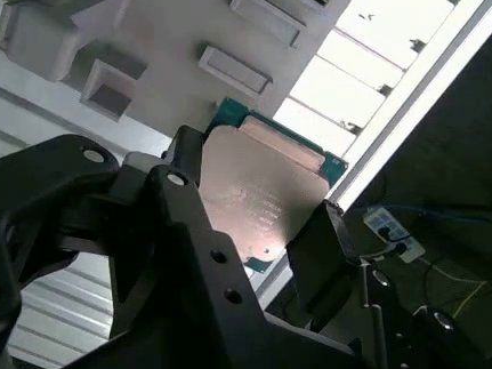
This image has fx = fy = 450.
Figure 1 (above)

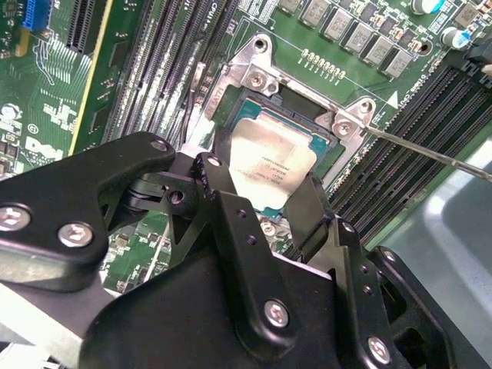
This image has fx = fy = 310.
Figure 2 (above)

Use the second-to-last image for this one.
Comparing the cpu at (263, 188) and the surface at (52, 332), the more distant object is the surface at (52, 332).
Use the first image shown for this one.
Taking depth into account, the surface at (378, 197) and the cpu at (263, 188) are 127 centimetres apart.
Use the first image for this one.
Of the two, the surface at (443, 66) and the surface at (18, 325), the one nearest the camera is the surface at (443, 66).
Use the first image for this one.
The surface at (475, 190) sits 134 centimetres from the camera.
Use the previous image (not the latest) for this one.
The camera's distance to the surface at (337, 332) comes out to 11 centimetres.
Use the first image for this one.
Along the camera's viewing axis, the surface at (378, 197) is 135 centimetres out.
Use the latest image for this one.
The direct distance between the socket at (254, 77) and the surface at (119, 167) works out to 7 centimetres.
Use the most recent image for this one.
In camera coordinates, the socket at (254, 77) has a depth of 13 centimetres.
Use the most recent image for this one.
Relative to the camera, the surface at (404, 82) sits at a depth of 14 centimetres.
